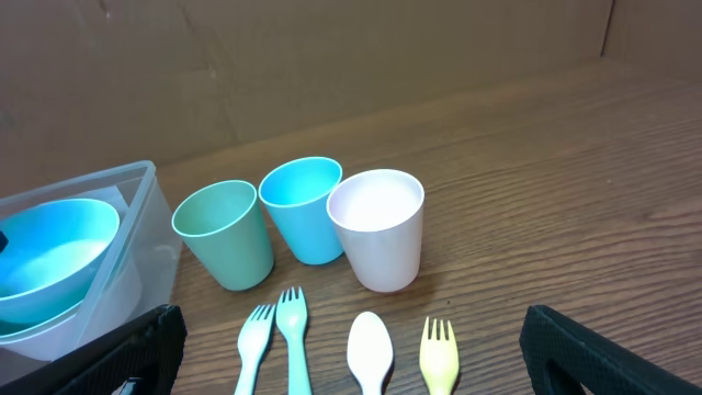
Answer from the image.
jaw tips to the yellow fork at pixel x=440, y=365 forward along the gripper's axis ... 94 mm
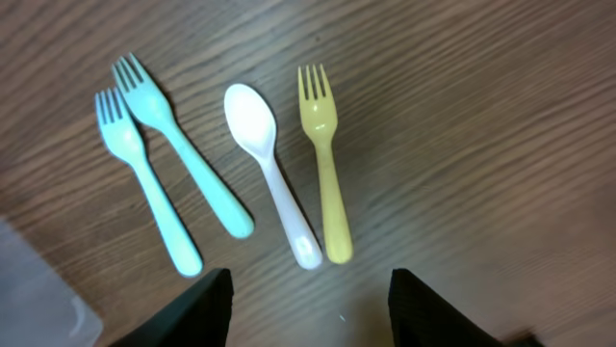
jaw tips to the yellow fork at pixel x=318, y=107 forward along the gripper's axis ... 152 mm
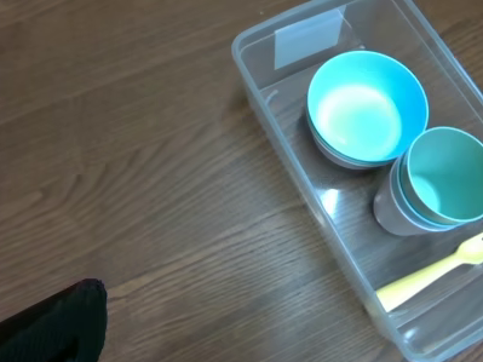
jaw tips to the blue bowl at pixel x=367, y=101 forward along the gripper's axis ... 351 mm
